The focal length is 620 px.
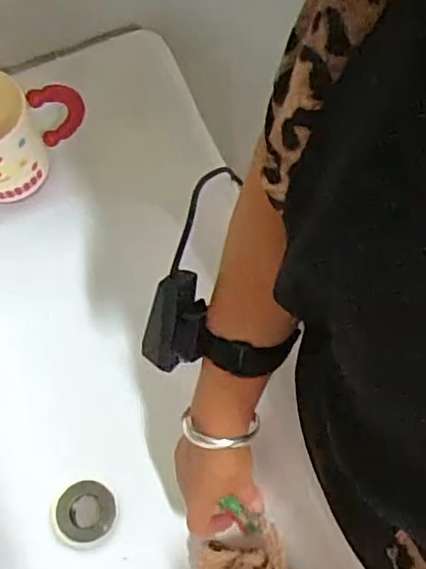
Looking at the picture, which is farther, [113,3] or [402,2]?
[113,3]

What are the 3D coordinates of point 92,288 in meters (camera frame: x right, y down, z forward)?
(-0.128, 0.005, 0.658)

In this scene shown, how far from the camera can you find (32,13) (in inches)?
24.84

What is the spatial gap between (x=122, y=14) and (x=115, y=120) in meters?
0.129

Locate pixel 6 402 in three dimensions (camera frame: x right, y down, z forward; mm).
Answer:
(-218, 125, 644)

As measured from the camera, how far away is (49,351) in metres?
0.656

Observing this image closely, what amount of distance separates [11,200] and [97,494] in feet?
1.026

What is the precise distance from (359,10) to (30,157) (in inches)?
17.18

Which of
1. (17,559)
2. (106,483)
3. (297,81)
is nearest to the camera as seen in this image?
(297,81)

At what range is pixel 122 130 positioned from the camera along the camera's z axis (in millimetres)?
659

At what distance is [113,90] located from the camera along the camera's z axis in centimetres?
65.6

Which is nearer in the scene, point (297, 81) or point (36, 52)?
point (297, 81)

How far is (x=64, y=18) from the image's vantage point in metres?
0.658

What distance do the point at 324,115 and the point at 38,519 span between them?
0.525 m

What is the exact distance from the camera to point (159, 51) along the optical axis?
67.8 centimetres

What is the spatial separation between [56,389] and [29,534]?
5.86 inches

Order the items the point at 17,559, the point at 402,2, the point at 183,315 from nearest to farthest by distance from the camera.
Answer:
the point at 402,2
the point at 183,315
the point at 17,559

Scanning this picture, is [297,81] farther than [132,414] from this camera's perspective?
No

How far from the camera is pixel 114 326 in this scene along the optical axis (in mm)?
671

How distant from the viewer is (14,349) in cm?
64.7

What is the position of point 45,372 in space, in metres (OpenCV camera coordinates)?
(-0.180, 0.095, 0.656)

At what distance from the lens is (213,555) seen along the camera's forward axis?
54.3cm

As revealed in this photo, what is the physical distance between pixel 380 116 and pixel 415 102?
1.5cm
